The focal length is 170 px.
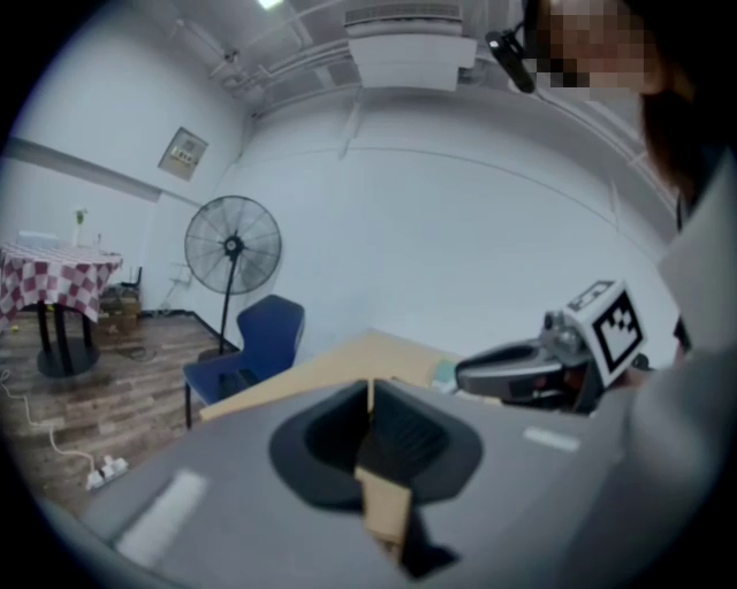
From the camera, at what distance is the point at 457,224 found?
1.014m

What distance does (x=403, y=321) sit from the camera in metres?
1.078

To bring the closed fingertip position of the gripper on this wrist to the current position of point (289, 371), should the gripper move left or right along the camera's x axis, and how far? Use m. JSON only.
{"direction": "left", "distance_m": 0.202}

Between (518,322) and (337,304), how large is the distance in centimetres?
120.6

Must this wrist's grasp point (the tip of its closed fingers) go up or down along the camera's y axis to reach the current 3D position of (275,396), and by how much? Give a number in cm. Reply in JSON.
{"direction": "down", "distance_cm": 13.9}

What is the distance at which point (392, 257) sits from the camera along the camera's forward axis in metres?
1.109

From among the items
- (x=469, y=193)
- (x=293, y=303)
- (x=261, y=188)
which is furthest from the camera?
(x=261, y=188)

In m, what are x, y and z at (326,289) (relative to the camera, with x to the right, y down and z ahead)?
(-0.312, -0.042, 1.212)

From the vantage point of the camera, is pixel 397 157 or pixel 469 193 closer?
pixel 469 193

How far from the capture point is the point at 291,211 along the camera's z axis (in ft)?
4.346

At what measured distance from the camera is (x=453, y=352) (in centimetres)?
99.6

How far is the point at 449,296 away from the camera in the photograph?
1015 millimetres

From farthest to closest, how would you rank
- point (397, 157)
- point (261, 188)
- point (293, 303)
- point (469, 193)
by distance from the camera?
point (261, 188)
point (397, 157)
point (469, 193)
point (293, 303)

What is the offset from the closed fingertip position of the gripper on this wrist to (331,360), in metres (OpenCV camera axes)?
(-0.127, 0.146, 0.393)

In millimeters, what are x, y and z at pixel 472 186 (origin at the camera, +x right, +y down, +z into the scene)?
(714, -759, 992)

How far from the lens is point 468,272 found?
3.257ft

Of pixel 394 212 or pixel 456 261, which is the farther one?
pixel 394 212

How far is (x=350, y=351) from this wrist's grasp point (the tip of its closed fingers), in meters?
0.545

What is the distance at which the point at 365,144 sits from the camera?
3.927ft

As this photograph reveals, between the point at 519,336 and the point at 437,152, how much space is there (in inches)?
56.70

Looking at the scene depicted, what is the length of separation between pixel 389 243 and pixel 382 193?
38.9 cm

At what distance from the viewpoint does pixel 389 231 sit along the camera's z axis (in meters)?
1.119

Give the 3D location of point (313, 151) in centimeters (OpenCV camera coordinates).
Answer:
(-53.3, -136.4, 131.8)

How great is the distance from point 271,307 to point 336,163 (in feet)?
4.156

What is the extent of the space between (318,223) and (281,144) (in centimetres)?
128.5

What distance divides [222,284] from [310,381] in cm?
135.2

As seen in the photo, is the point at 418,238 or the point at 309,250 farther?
the point at 309,250
